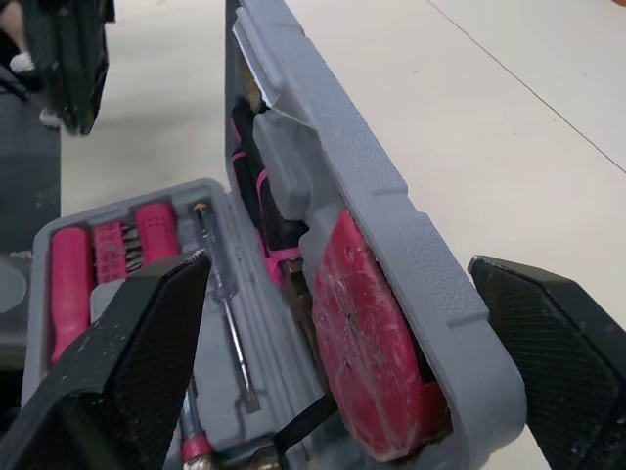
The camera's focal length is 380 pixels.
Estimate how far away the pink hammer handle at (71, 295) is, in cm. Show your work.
Physical size ≈ 2.2 cm
Endpoints: (51, 295), (89, 295)
Size in pixels = 89 - 51 = 38 px
Depth = focal length × physical size / size in pixels = 380 × 2.2 / 38 = 22.0 cm
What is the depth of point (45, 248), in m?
0.243
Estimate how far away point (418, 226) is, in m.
0.082
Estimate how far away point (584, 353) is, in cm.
6.0
